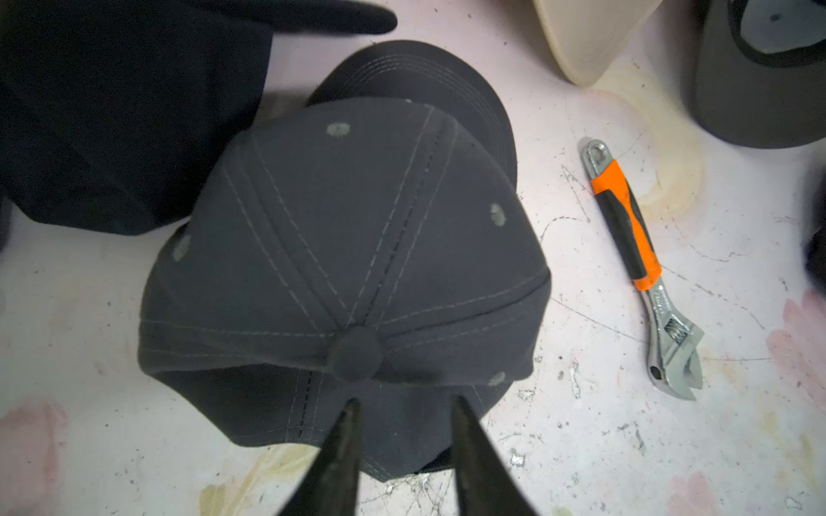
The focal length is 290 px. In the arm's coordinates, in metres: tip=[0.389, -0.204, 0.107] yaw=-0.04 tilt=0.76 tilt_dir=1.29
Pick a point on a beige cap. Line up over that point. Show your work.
Beige cap: pixel (589, 29)
Where the gripper would land: (375, 376)
Error right in the picture ≈ 0.174 m
Error up in the picture ≈ 0.261 m
Picture right, in the arm's axes = (cos(yaw), sin(yaw)) = (cos(-0.04), sin(-0.04)) = (0.999, -0.040)
Picture up, in the arm's axes = (-sin(yaw), cos(yaw)) = (0.040, 0.999)
Move = error right × picture right + error up × picture up = 0.174 × (0.999, -0.040) + 0.261 × (0.040, 0.999) = (0.184, 0.254) m
New position = tip + move = (0.389, -0.204) + (0.184, 0.254) = (0.573, 0.050) m
Distance to move = √(0.184² + 0.254²) = 0.314 m
Lined up before the move (within 0.02 m)? 0.314 ≥ 0.02, so no
